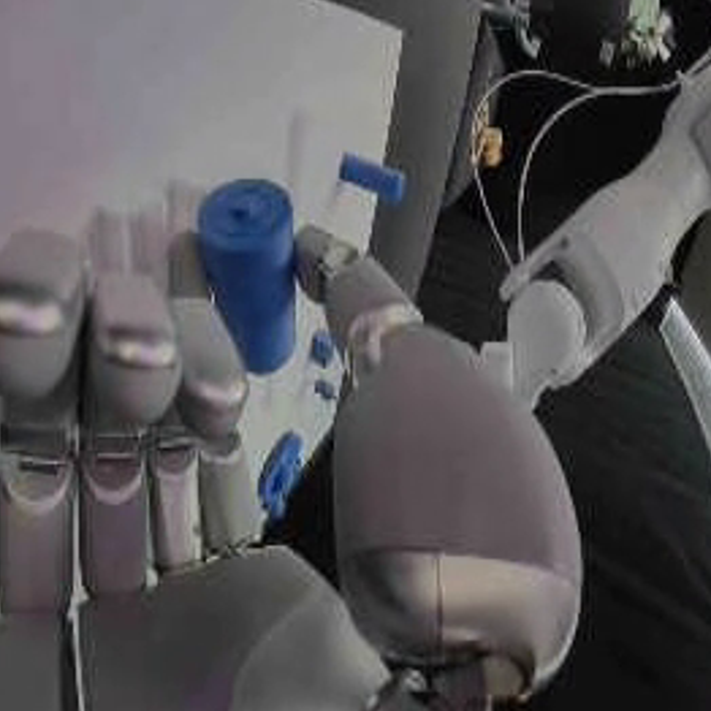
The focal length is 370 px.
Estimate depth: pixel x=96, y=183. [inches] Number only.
3.6
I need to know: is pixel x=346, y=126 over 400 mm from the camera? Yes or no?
No.
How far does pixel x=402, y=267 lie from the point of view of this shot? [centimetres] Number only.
55.6
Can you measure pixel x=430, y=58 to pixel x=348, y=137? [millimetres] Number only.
208
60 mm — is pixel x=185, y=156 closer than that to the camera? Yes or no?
No.
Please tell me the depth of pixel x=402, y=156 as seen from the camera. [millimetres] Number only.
375
